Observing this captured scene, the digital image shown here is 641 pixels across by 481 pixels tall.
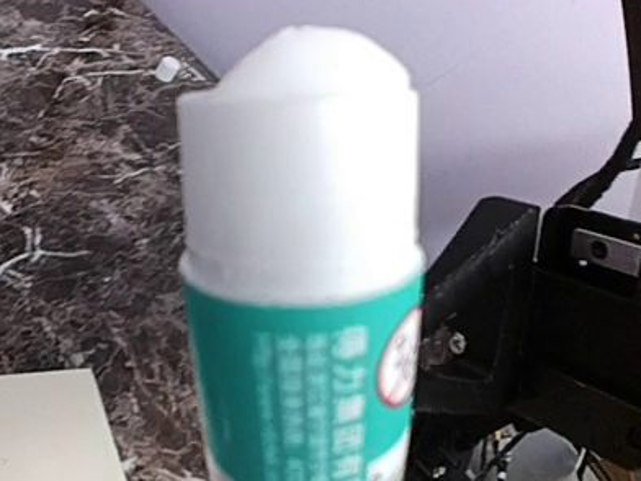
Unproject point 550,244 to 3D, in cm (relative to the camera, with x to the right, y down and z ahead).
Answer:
(7.3, 0.0, 16.8)

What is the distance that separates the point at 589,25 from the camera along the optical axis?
1.894 feet

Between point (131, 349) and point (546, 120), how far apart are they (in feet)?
1.74

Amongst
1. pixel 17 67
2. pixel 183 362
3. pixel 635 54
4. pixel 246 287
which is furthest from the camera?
pixel 17 67

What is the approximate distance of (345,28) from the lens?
0.70 m

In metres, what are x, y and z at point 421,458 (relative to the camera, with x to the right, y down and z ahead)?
(0.098, 0.207, 0.503)

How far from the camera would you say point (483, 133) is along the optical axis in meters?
0.67

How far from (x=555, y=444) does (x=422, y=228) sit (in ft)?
1.18

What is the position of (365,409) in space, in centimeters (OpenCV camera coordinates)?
(0.4, 1.6, 5.1)

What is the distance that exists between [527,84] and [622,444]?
0.57m

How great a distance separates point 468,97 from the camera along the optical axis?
0.67m

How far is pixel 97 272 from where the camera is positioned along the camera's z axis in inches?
16.11

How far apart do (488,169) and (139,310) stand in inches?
18.33

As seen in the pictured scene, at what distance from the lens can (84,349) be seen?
1.185 feet

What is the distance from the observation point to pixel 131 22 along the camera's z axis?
0.68 meters

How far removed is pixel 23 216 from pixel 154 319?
0.13 meters

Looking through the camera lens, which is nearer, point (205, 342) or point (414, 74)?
point (205, 342)

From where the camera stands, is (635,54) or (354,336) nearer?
(354,336)

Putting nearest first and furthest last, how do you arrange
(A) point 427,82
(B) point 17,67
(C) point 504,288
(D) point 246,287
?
(D) point 246,287 < (C) point 504,288 < (B) point 17,67 < (A) point 427,82

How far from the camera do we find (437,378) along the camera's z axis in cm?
14.5

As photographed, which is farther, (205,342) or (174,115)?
(174,115)

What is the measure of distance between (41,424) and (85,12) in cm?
52.8

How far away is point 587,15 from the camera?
574mm
